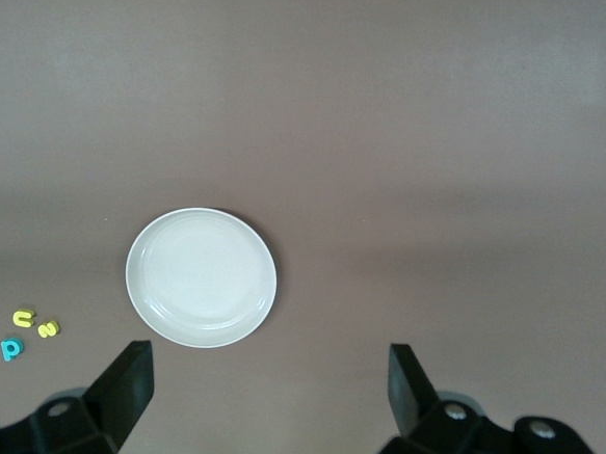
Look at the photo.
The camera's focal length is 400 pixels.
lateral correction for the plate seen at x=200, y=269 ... left
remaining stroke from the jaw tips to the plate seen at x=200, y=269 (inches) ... 15.0
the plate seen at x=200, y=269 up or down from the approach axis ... down
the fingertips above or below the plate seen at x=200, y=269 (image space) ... below
